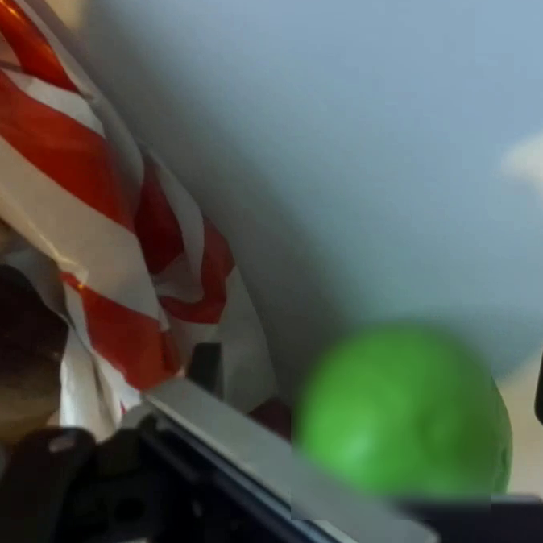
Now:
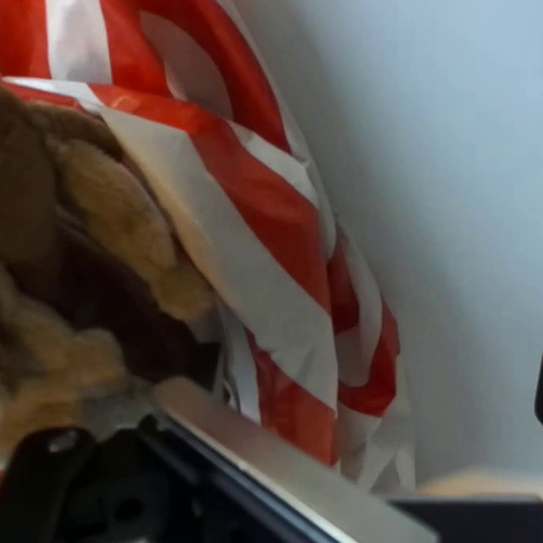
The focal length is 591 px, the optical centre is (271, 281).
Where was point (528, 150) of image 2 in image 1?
[303, 59]
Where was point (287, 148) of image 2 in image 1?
[73, 88]
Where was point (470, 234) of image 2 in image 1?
[274, 148]
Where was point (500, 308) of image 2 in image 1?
[319, 213]
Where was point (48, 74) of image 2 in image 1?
out of view
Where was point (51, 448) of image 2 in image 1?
on the gripper
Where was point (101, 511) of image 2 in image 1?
on the gripper
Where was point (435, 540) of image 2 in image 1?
on the gripper
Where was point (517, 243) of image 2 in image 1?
[317, 149]
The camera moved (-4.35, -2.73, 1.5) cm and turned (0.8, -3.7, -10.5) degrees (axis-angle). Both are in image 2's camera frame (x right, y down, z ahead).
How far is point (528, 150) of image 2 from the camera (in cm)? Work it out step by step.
Same point in image 1: (303, 59)
Lens distortion: small
With the camera's turn undone = (303, 59) rotated by (-0.8, 3.7, 10.5) degrees = (380, 80)
Parallax in x = 380 - 528 = -148 px
Pixels from centre = 380 - 271 = 109 px
Depth = (focal length · move right - pixels from centre · move ahead) / parallax = (591 · (-4.35) - 109 · 1.5) / (-148) = (-2570.85 - 163.5) / (-148) = -2734.35 / (-148) = 18.5 cm
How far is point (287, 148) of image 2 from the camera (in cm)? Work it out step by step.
Same point in image 1: (73, 88)
Lens distortion: small
With the camera's turn undone = (73, 88) rotated by (-0.8, 3.7, 10.5) degrees = (152, 72)
Parallax in x = 152 - 287 = -135 px
Pixels from centre = 152 - 271 = -119 px
Depth = (focal length · move right - pixels from centre · move ahead) / parallax = (591 · (-4.35) - (-119) · 1.5) / (-135) = (-2570.85 - (-178.5)) / (-135) = -2392.35 / (-135) = 17.7 cm
